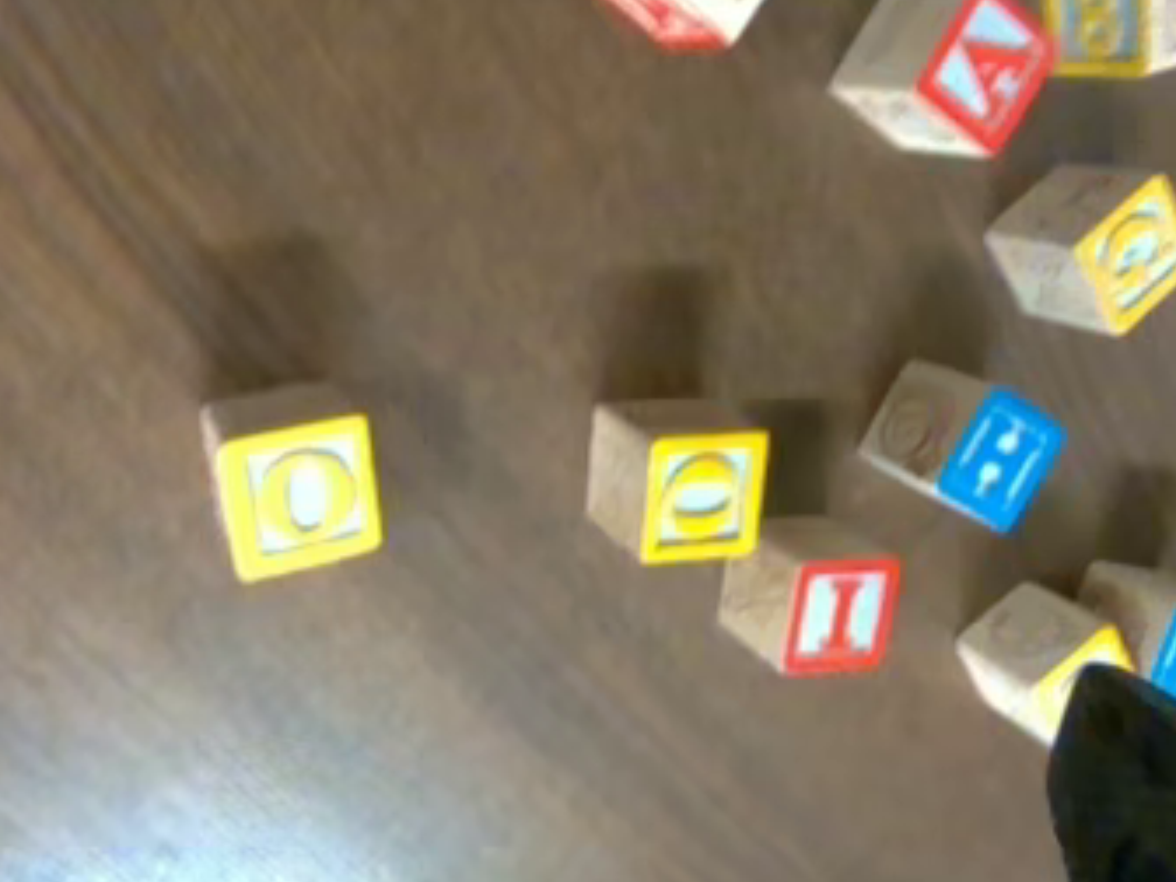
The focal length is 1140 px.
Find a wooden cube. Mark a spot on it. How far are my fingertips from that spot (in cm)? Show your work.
Where the fingertips would meet: pixel (412, 762), depth ≈ 9.5 cm
Wooden cube: pixel (1097, 253), depth ≈ 27.9 cm
Ahead = object depth − fingertip depth = 27.9 − 9.5 = 18.4 cm
Right of the fingertips ≈ 16.7 cm
Down from the fingertips ≈ -6.0 cm
Total distance = √(ahead² + right² + down²) = √(18.4² + 16.7² + (-6.0)²) = 25.6 cm
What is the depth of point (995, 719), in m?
0.351
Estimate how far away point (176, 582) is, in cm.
26.0
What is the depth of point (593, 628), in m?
0.297
